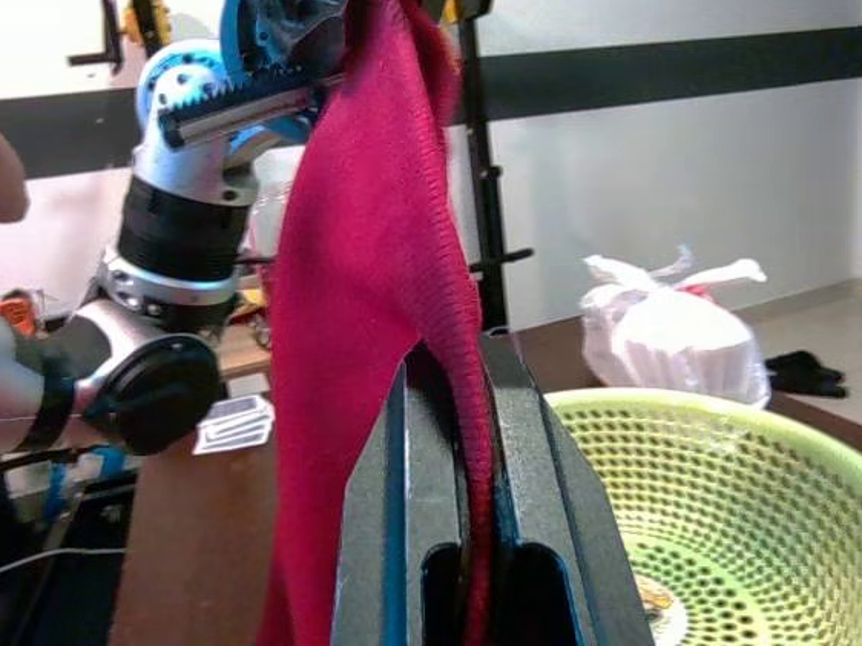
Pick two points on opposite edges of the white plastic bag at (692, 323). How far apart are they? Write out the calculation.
Actual size ≈ 17.9 cm
Endpoints: (582, 309), (753, 332)
Size in the image = sqrt((753 - 582)^2 + (332 - 309)^2) = 173 px
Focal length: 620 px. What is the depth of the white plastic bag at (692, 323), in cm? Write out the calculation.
Depth = focal length * actual size / size in the image = 620 * 17.9 / 173 = 64.2 cm
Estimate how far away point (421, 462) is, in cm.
7.0
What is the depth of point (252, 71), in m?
0.171
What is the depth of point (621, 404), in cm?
52.8
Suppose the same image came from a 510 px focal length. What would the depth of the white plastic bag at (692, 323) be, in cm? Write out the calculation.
Depth = focal length * actual size / size in the image = 510 * 17.9 / 173 = 52.8 cm
